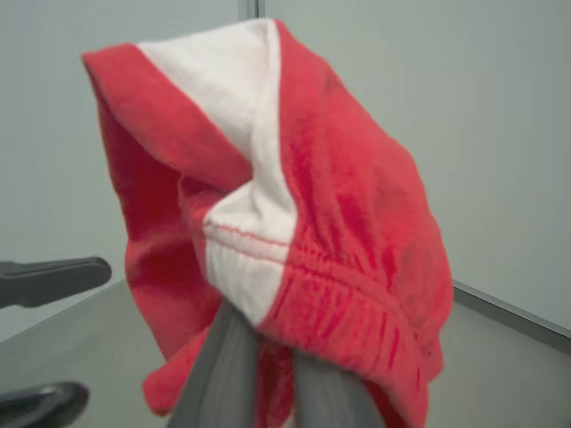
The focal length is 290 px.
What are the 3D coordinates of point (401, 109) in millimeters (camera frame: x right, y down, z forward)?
(258, -235, 671)

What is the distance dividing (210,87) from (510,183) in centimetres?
69.8

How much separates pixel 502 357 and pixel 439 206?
35.4 centimetres

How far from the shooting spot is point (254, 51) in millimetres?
81

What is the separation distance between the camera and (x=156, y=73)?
75 mm

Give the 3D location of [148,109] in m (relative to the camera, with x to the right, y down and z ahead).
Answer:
(-0.036, -0.027, 0.074)

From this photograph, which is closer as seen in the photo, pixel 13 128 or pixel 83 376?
pixel 13 128

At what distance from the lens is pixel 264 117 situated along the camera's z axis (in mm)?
72

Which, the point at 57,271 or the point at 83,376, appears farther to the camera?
the point at 83,376

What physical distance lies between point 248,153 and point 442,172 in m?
0.696

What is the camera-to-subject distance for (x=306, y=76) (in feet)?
0.252

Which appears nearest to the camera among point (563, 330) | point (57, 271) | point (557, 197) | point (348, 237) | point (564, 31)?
point (348, 237)

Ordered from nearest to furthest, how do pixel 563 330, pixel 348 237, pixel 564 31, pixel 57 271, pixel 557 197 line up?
pixel 348 237 → pixel 57 271 → pixel 564 31 → pixel 557 197 → pixel 563 330

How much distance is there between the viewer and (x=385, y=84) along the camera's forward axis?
2.196 ft

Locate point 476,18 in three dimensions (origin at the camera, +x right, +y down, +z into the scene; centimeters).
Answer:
(33.9, -34.9, 52.6)

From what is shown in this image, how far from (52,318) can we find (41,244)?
0.272 metres

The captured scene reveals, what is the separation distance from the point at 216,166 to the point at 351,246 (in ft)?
0.134

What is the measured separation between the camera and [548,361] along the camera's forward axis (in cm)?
64.9

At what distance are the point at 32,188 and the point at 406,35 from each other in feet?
2.669

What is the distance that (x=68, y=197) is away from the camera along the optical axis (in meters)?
0.585

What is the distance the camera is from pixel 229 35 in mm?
83

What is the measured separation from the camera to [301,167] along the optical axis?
0.071m

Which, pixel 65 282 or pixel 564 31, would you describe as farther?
pixel 564 31
